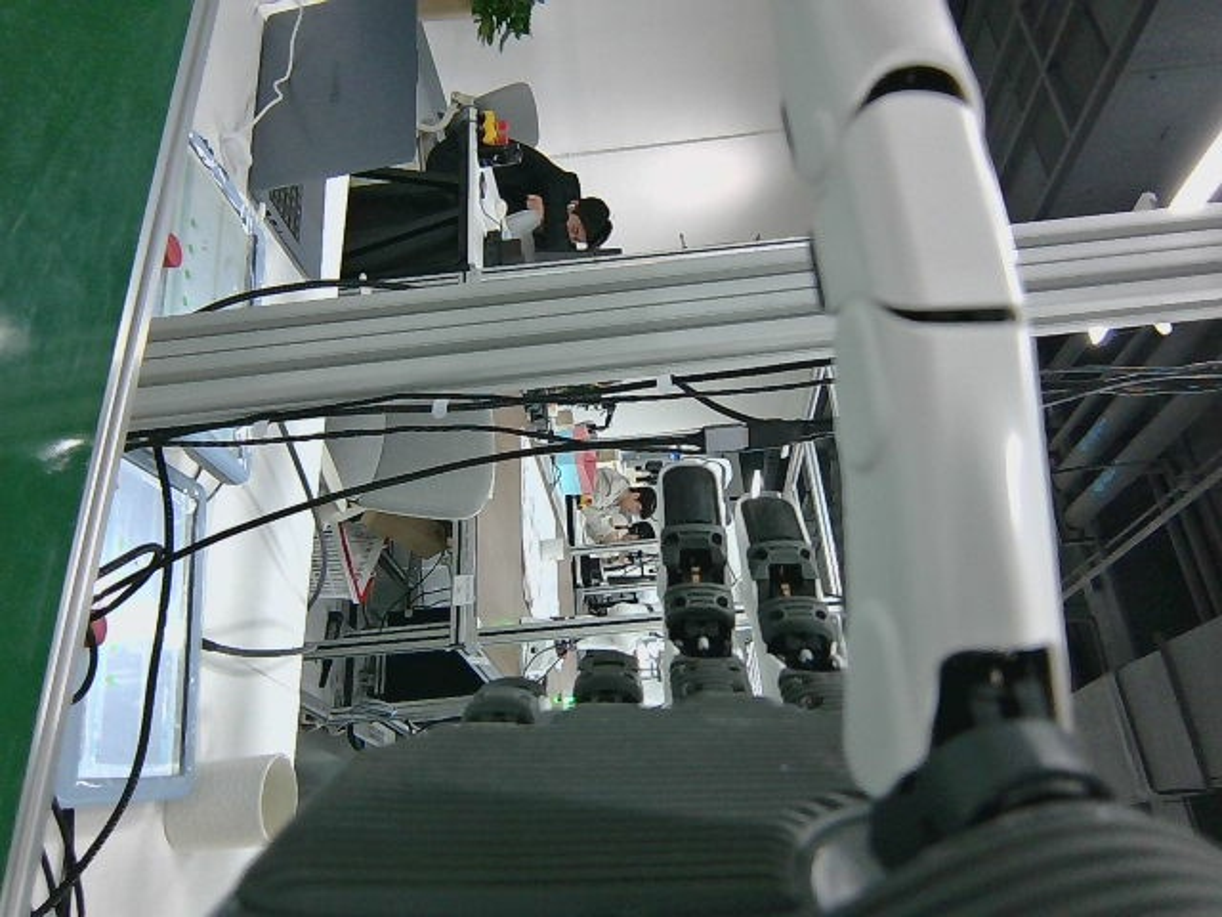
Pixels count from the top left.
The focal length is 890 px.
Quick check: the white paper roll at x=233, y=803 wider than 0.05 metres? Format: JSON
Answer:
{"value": true}
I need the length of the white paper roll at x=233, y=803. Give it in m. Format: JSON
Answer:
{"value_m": 0.125}
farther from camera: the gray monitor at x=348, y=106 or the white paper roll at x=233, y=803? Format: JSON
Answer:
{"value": "gray monitor"}
